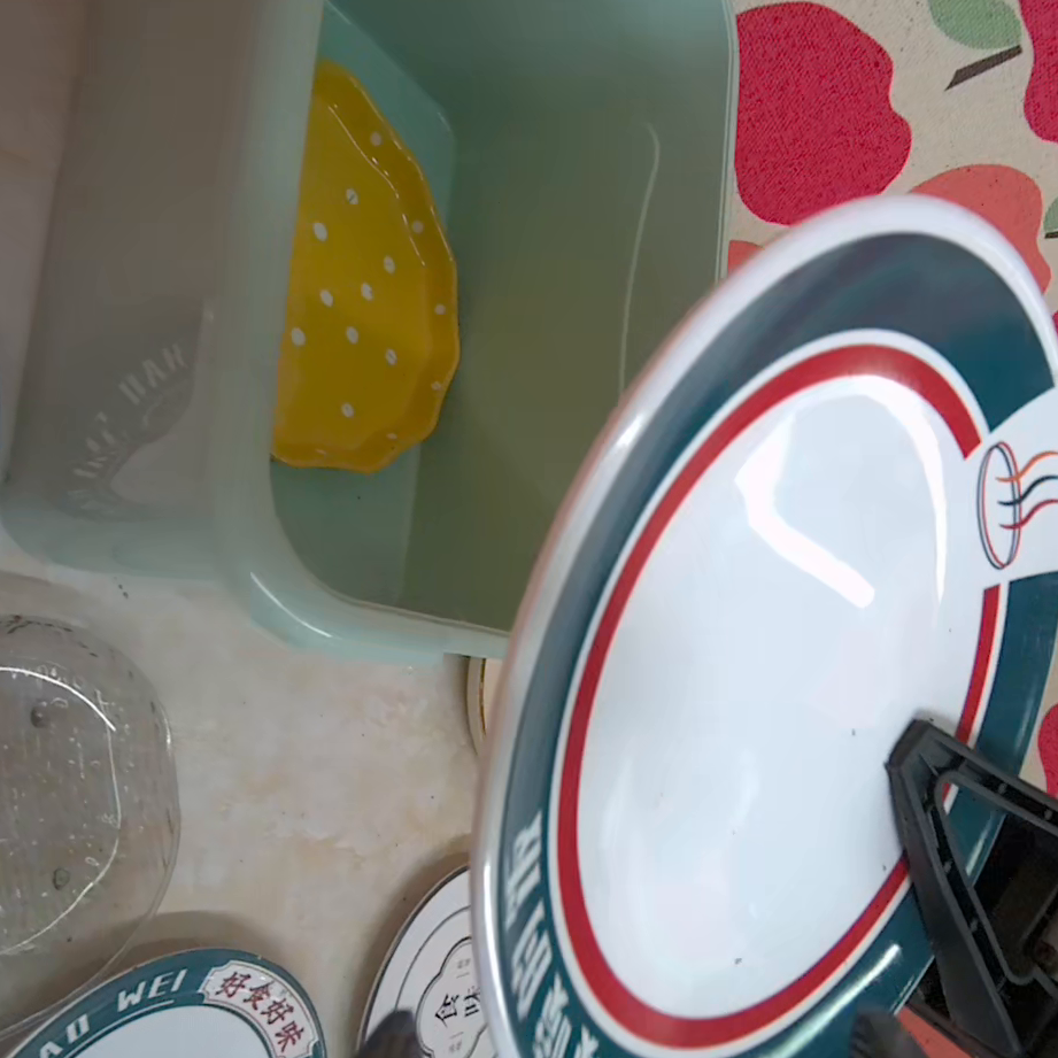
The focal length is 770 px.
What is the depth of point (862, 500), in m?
0.167
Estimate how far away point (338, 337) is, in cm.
41.3
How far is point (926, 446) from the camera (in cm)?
17.2
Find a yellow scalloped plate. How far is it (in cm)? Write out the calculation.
Pixel: (368, 352)
Opposite edges: (355, 470), (396, 133)
Apparent span = sqrt((396 - 355)^2 + (470 - 133)^2) = 339 px
Physical span: about 17.9 cm
Distance = focal length * physical span / apparent span = 770 * 17.9 / 339 = 40.7 cm
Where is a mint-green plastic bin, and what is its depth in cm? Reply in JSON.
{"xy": [543, 55], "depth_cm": 44.3}
